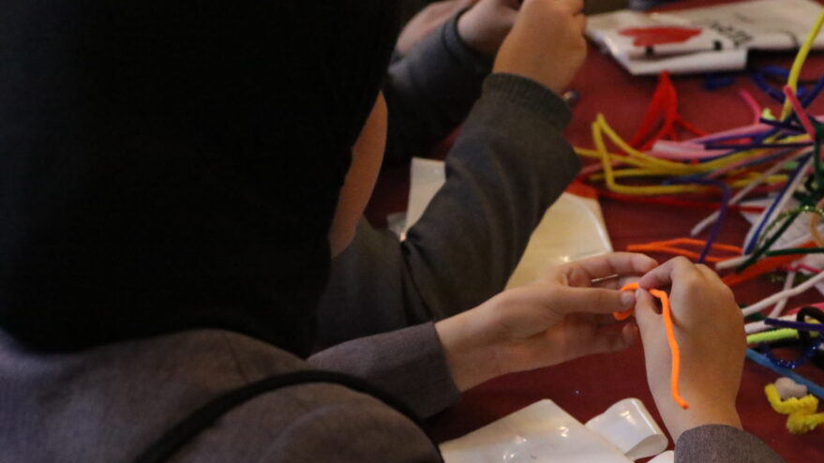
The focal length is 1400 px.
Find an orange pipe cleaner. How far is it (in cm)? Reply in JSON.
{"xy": [668, 338], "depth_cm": 93.7}
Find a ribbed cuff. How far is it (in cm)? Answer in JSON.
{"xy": [530, 97], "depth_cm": 120.5}
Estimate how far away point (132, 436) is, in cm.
72.9
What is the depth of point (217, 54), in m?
0.75
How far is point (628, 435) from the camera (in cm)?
99.9
